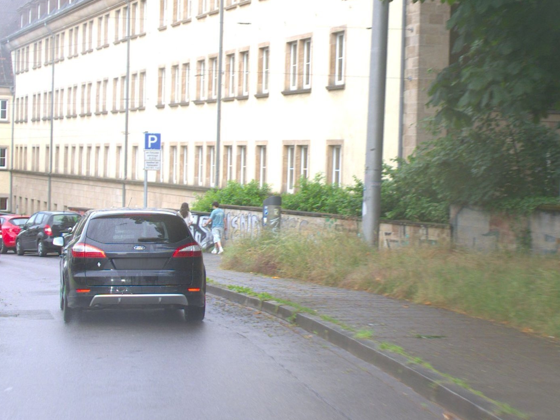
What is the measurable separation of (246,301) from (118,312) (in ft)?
16.3

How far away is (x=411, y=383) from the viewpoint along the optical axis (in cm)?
1157

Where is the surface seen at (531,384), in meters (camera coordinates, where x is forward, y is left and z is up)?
(10.56, -1.92, -1.33)

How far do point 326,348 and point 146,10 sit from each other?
6155 cm

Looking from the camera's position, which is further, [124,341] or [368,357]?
[124,341]

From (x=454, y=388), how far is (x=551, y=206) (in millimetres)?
22256

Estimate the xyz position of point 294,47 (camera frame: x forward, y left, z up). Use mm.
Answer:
(52170, -550, 6130)

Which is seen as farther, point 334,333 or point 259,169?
point 259,169

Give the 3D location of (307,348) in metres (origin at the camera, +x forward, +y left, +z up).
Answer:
(14.49, -0.29, -1.45)

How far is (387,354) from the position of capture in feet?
41.3

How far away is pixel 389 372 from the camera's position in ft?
39.7

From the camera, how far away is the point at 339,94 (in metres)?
47.8

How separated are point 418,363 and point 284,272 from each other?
51.9ft

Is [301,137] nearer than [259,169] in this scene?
Yes

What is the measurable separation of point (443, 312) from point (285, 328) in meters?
2.07

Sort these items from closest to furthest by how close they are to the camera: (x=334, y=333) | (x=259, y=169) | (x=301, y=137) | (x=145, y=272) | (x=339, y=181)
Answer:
(x=334, y=333), (x=145, y=272), (x=339, y=181), (x=301, y=137), (x=259, y=169)

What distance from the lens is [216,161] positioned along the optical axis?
201 feet

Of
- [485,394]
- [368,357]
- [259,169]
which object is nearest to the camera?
[485,394]

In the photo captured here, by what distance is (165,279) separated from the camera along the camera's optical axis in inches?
643

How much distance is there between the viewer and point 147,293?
16.3 metres

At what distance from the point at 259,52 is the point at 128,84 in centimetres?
2260

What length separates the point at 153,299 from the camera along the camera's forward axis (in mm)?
16336

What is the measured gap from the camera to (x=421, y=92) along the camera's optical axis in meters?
41.6
